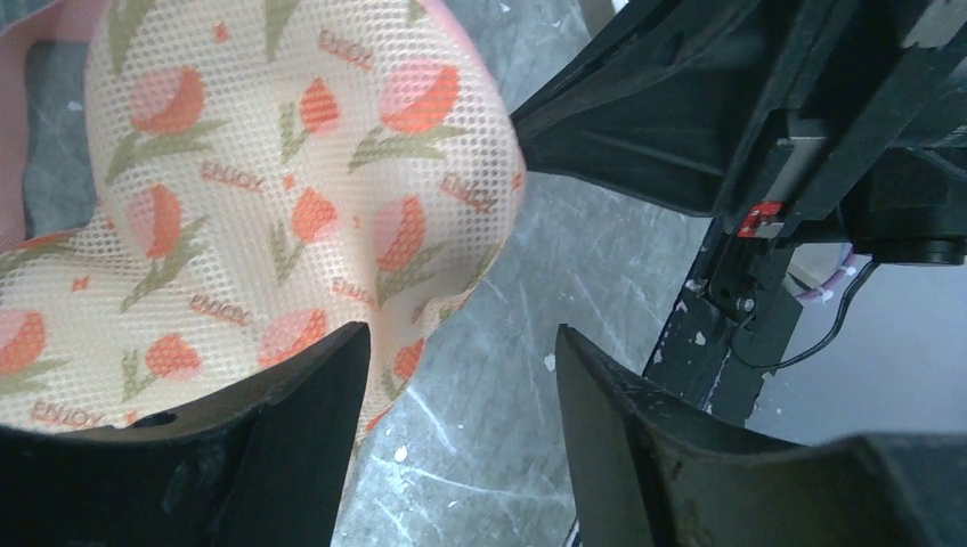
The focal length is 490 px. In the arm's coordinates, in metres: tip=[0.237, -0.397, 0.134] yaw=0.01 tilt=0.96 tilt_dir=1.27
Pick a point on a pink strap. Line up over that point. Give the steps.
Pink strap: at (62, 22)
Going straight down, the gripper lands at: (424, 323)
Error right in the picture ≈ -0.137 m
Error up in the picture ≈ 0.123 m
Picture right, in the arm's axes = (cos(yaw), sin(yaw)) = (cos(0.01), sin(0.01)) = (1.000, 0.010)
Picture up, in the arm's axes = (-sin(yaw), cos(yaw)) = (-0.010, 1.000)
Move = error right × picture right + error up × picture up = -0.137 × (1.000, 0.010) + 0.123 × (-0.010, 1.000) = (-0.138, 0.122) m
New position = tip + move = (0.237, -0.397) + (-0.138, 0.122) = (0.099, -0.275) m
Length of the move = √((-0.138)² + 0.122²) = 0.184 m
Already lined up (within 0.02 m)? 0.184 ≥ 0.02, so no
